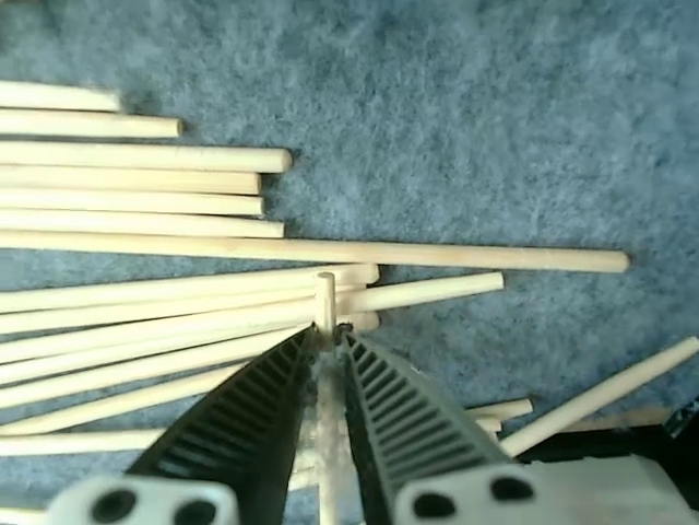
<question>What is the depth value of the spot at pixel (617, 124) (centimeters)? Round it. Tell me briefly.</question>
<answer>Roughly 11 centimeters from the viewpoint.</answer>
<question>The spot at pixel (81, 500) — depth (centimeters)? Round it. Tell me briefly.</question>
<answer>Close to 7 centimeters.</answer>
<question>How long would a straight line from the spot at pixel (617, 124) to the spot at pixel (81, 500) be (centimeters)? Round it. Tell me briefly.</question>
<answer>Straight line: 13 centimeters.</answer>
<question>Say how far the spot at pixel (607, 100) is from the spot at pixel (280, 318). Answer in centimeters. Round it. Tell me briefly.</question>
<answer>Roughly 9 centimeters.</answer>
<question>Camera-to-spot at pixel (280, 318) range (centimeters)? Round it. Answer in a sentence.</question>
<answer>It's roughly 13 centimeters from the lens.</answer>
